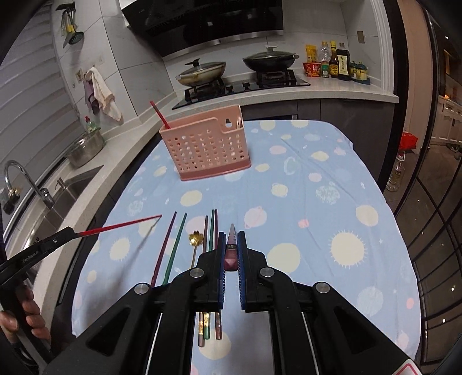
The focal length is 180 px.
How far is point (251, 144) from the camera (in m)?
0.513
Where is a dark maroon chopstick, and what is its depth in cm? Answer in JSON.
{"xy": [164, 245], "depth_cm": 31.7}
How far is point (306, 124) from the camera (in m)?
0.526
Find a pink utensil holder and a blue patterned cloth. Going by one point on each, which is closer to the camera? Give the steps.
Pink utensil holder: pixel (206, 143), depth ≈ 38.1 cm
Blue patterned cloth: pixel (308, 204), depth ≈ 31.2 cm
Compare the depths: 31.2 < 38.1
Closer to the camera: blue patterned cloth
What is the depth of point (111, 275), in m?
0.281
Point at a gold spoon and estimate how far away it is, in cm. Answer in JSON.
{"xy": [196, 238], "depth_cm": 30.4}
